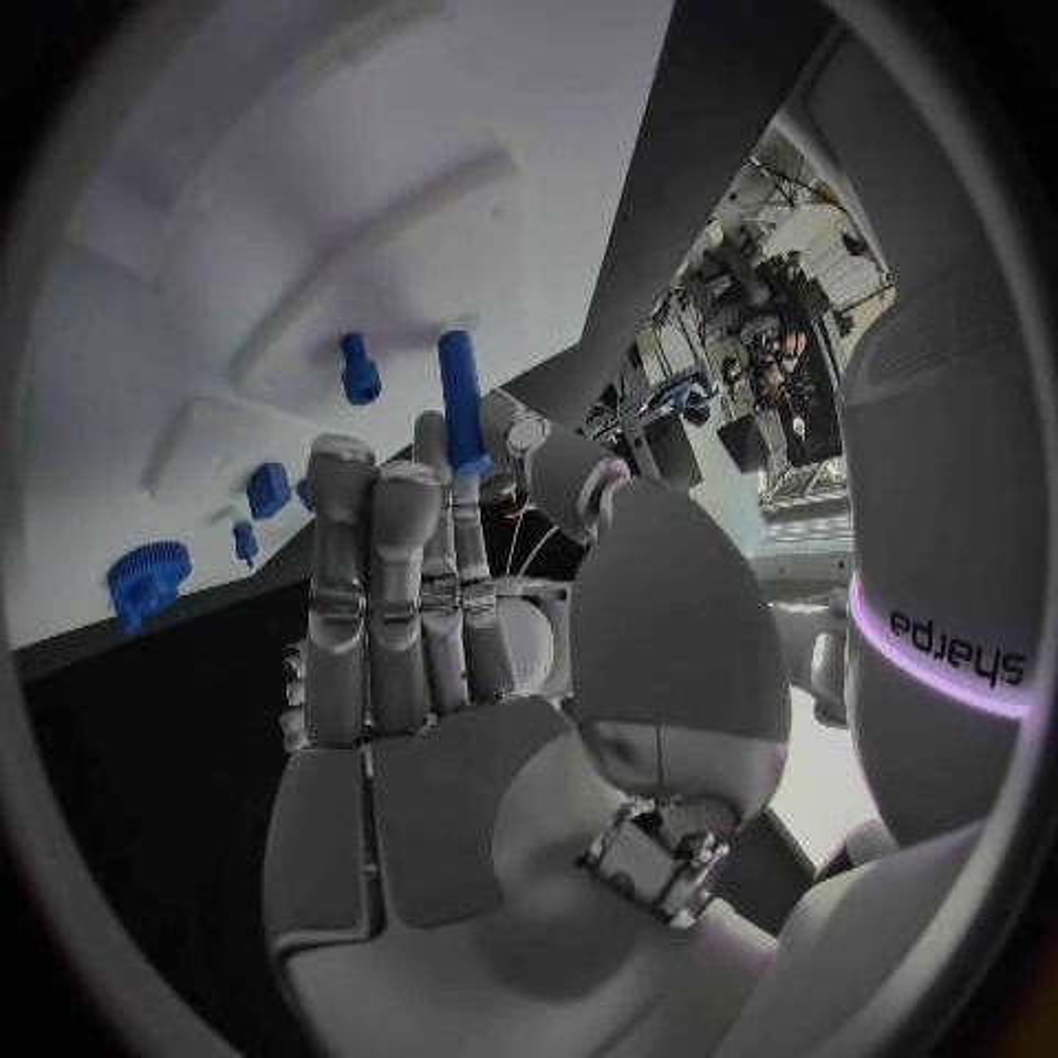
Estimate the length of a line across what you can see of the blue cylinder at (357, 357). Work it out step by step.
Real span ≈ 2.2 cm
Opposite edges: (352, 333), (366, 402)
Span in the image = √((366 - 352)² + (402 - 333)²) = 70 px
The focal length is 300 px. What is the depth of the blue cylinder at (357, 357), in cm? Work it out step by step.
Distance = focal length · real span / span in the image = 300 · 2.2 / 70 = 9.4 cm
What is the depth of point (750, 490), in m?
2.70
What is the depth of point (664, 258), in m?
0.15
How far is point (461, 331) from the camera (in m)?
0.12
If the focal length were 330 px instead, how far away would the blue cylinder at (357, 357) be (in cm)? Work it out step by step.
Distance = focal length · real span / span in the image = 330 · 2.2 / 70 = 10.4 cm
